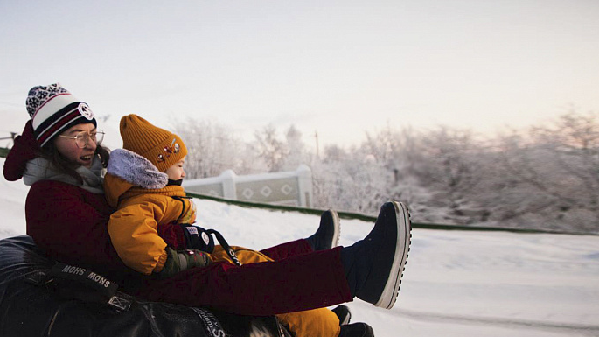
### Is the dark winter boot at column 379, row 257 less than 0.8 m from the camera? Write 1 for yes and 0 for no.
0

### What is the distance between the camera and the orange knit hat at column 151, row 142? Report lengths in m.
about 1.57 m

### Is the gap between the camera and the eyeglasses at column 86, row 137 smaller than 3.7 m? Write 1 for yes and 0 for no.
1

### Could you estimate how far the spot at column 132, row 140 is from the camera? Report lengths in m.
about 1.59 m

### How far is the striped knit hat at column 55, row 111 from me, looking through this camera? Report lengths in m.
about 1.49 m

